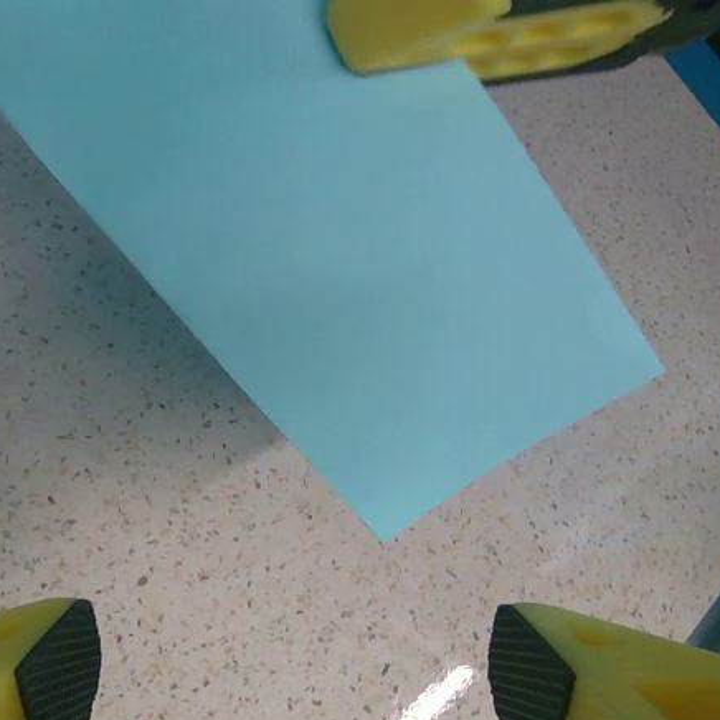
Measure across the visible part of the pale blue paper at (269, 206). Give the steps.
Real span ≈ 8.2 cm
Edge pixels: (165, 298), (429, 68)
Span in pixels = √((429 - 165)² + (298 - 68)²) = 350 px
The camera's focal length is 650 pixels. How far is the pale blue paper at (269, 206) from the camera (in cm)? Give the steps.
Depth = focal length · real span / span in pixels = 650 · 8.2 / 350 = 15.2 cm
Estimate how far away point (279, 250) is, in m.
0.16
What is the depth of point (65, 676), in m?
0.08
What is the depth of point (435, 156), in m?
0.15
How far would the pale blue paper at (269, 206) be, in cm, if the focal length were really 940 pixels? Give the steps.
Depth = focal length · real span / span in pixels = 940 · 8.2 / 350 = 22.0 cm
